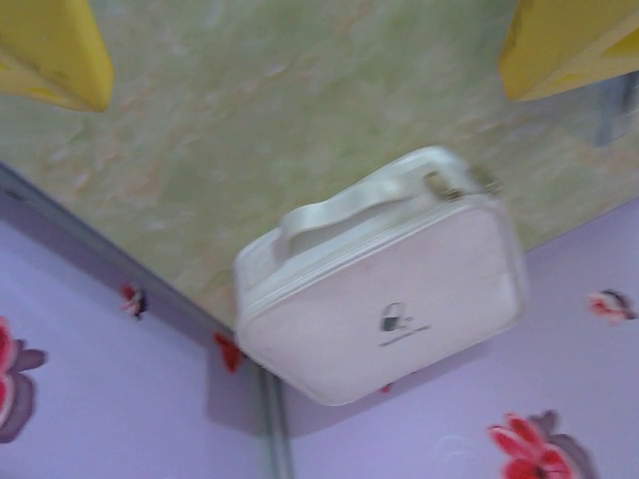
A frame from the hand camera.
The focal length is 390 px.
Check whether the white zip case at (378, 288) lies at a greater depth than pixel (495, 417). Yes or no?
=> No
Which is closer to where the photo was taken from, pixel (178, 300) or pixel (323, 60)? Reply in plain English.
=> Pixel (323, 60) is in front.
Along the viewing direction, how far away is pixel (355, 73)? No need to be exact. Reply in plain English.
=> About 30 centimeters.
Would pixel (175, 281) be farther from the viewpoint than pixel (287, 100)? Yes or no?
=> Yes
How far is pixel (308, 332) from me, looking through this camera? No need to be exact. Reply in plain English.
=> I'd estimate 35 centimeters.
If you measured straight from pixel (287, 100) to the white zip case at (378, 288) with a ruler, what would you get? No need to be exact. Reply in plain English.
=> ~17 centimeters
